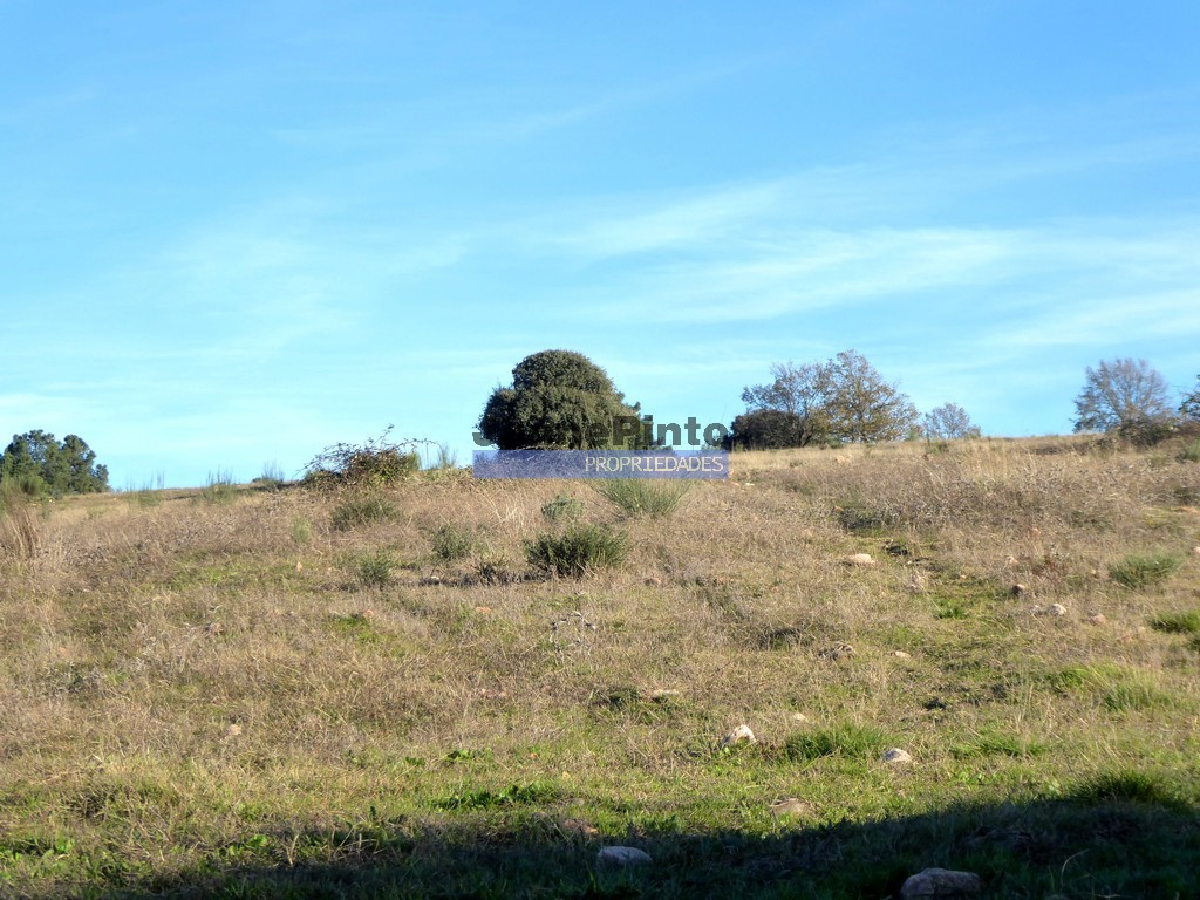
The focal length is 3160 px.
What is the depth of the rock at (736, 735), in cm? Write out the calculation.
Edge pixels: (720, 743), (756, 739)
True size ≈ 16.8 cm
Size in the image = √((756 − 720)² + (743 − 739)²) = 36 px
Distance = focal length × true size ÷ size in the image = 3160 × 16.8 ÷ 36 = 1474.7 cm
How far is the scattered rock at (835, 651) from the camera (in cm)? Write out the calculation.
Edge pixels: (819, 655), (853, 647)
True size ≈ 21.9 cm
Size in the image = √((853 − 819)² + (655 − 647)²) = 35 px
Distance = focal length × true size ÷ size in the image = 3160 × 21.9 ÷ 35 = 1977.3 cm
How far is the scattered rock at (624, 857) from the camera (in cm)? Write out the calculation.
Edge pixels: (597, 856), (650, 856)
True size ≈ 20.1 cm
Size in the image = 650 − 597 = 53 px
Distance = focal length × true size ÷ size in the image = 3160 × 20.1 ÷ 53 = 1198.4 cm
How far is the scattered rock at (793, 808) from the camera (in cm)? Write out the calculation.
Edge pixels: (771, 807), (810, 807)
True size ≈ 16.8 cm
Size in the image = 810 − 771 = 39 px
Distance = focal length × true size ÷ size in the image = 3160 × 16.8 ÷ 39 = 1361.2 cm
